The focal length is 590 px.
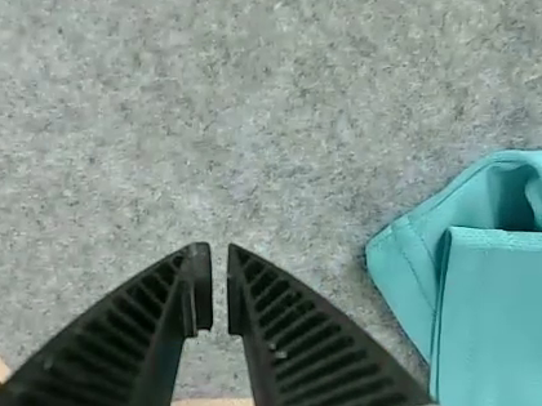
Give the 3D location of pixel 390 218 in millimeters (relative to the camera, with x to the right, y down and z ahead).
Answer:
(41, 5, 205)

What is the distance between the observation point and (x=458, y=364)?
212 millimetres

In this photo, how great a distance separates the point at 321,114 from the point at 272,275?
0.09m

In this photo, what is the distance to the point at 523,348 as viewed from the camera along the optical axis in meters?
0.21

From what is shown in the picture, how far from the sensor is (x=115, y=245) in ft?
0.67

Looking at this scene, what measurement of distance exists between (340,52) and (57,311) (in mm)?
135

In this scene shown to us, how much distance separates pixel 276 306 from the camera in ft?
0.36

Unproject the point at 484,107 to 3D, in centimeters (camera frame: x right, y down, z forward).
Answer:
(6.9, -3.1, 19.4)

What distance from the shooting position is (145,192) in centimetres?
19.9

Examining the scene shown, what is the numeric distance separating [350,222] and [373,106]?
0.04 m

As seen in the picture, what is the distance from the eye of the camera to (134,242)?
205 millimetres

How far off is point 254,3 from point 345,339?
4.65 inches

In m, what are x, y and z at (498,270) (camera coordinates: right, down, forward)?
(0.073, 0.021, 0.196)

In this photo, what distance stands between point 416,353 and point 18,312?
0.478 ft

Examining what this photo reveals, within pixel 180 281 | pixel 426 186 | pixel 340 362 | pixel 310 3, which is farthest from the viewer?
pixel 426 186

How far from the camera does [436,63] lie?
0.618 feet

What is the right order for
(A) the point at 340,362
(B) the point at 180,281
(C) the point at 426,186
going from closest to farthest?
(A) the point at 340,362, (B) the point at 180,281, (C) the point at 426,186

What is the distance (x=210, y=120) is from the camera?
192 millimetres

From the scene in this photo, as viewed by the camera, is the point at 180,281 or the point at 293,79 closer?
the point at 180,281

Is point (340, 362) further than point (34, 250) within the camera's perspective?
No

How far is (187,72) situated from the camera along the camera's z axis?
0.611 ft

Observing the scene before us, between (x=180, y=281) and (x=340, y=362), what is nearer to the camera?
(x=340, y=362)

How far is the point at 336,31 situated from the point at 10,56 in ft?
0.34
